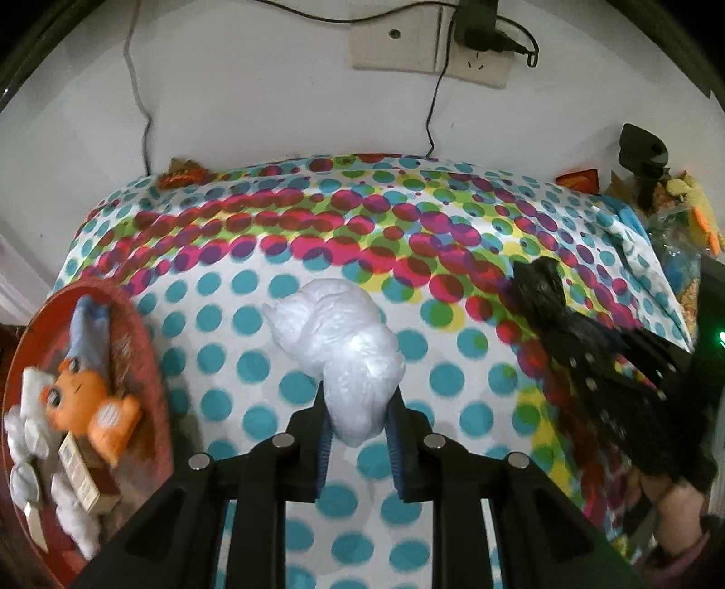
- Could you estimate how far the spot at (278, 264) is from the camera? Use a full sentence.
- Relative to the camera, the spot at (278, 264) sits at a depth of 217 millimeters.
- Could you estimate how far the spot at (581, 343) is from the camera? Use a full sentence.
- Relative to the camera, the spot at (581, 343) sits at a depth of 147 millimeters.
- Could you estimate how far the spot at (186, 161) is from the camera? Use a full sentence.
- Relative to the camera, the spot at (186, 161) sits at a depth of 274 millimeters.
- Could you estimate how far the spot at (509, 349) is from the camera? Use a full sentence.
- Relative to the camera, the spot at (509, 349) sits at a depth of 181 millimeters.
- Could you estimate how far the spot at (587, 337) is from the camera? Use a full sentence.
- Relative to the camera, the spot at (587, 337) sits at a depth of 146 millimeters.
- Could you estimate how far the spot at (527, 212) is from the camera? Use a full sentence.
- Relative to the camera, the spot at (527, 212) sits at a depth of 258 millimeters.
